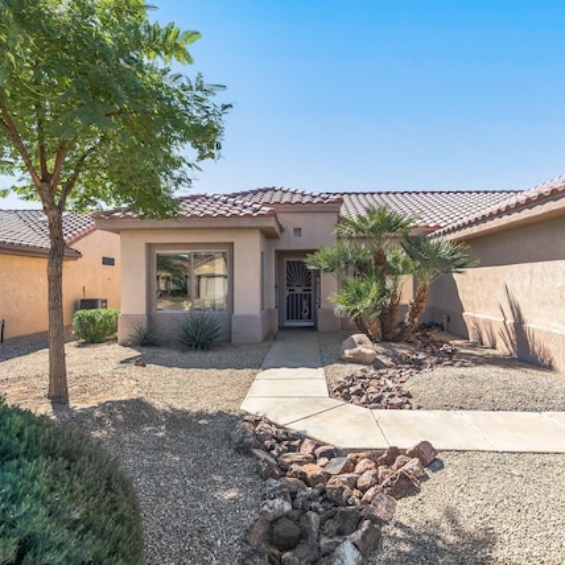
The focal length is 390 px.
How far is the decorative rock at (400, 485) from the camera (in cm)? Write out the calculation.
Endpoints: (384, 485), (420, 485)
Actual span: about 37.3 cm
Span in the image = 420 - 384 = 36 px
Depth = focal length * actual span / span in the image = 390 * 37.3 / 36 = 404.1 cm
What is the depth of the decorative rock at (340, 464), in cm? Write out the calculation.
Endpoints: (324, 469), (353, 463)
Actual span: about 34.2 cm
Span in the image = sqrt((353 - 324)^2 + (469 - 463)^2) = 30 px
Depth = focal length * actual span / span in the image = 390 * 34.2 / 30 = 444.6 cm
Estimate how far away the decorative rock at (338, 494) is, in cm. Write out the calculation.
Endpoints: (325, 495), (352, 495)
Actual span: about 26.0 cm
Span in the image = 352 - 325 = 27 px
Depth = focal length * actual span / span in the image = 390 * 26.0 / 27 = 375.6 cm
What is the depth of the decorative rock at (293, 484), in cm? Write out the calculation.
Endpoints: (282, 477), (304, 490)
Actual span: about 26.0 cm
Span in the image = sqrt((304 - 282)^2 + (490 - 477)^2) = 26 px
Depth = focal length * actual span / span in the image = 390 * 26.0 / 26 = 390.0 cm
